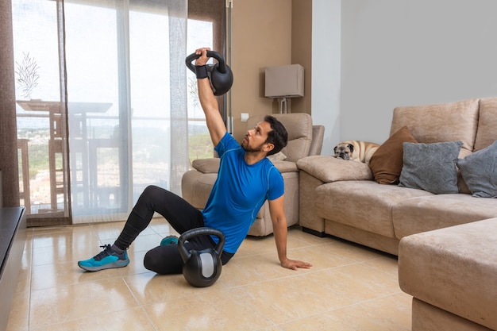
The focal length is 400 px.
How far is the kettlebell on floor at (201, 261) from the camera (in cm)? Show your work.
Edge pixels: (201, 227), (201, 287)
Actual size ≈ 30.3 cm
Size in the image = 287 - 227 = 60 px
Depth = focal length · actual size / size in the image = 400 · 30.3 / 60 = 202.0 cm
